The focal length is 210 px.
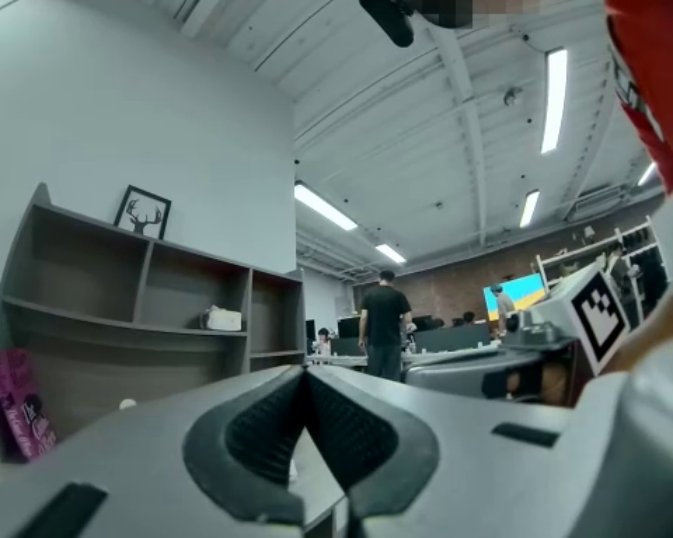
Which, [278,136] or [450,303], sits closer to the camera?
[278,136]

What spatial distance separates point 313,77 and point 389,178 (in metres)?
1.508

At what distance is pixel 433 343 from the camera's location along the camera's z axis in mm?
2110

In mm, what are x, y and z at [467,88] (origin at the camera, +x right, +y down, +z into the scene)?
(1164, -1458, 1326)

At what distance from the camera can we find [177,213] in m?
0.575

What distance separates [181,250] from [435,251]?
4.794 m

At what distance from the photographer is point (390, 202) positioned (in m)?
2.985

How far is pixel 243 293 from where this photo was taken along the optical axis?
624mm

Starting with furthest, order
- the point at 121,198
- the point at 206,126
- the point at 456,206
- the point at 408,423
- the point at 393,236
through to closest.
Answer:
the point at 393,236, the point at 456,206, the point at 206,126, the point at 121,198, the point at 408,423

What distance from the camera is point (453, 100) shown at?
1.561 meters

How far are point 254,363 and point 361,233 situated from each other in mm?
3095

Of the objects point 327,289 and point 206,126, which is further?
point 327,289

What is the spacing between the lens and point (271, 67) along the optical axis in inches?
47.05

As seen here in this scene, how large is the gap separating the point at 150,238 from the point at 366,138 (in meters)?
2.170

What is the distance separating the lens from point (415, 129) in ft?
6.116

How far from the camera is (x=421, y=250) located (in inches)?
175.99

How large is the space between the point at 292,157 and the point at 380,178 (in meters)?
1.587

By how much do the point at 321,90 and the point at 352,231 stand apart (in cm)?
220.0

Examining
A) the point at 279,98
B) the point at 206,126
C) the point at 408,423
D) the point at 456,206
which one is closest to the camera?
the point at 408,423

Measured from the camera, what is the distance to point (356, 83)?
1429mm

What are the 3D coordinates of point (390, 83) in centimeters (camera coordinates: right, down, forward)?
(52.1, -155.2, 143.5)

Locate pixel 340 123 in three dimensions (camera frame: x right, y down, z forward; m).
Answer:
(0.075, -1.386, 1.783)

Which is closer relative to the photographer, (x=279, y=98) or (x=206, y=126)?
(x=206, y=126)
